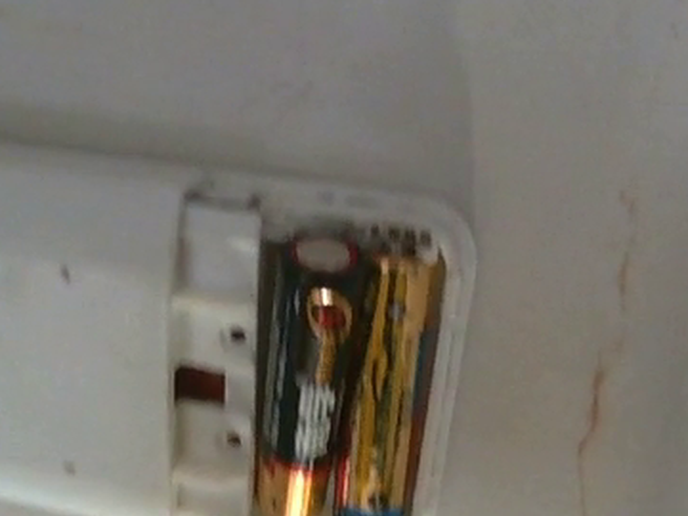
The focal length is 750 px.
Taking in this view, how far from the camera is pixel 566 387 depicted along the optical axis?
0.334 ft

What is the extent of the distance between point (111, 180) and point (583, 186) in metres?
0.058

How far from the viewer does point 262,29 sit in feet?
0.317

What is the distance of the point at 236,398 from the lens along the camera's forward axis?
98 millimetres

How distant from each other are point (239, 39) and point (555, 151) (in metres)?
0.042

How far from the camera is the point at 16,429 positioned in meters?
0.102

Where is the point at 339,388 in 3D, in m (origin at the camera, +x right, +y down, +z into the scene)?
(-0.001, 0.016, 0.093)

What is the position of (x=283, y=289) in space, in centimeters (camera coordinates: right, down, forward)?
(-0.7, 0.4, 8.9)

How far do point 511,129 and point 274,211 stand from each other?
0.101 feet

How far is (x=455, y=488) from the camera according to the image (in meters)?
0.110

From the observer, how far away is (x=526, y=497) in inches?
4.25

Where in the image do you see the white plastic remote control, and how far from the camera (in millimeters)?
[62, 245], 92 millimeters

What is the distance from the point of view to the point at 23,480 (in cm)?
10.6

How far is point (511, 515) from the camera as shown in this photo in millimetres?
109

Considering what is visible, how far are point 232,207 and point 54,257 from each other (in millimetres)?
23
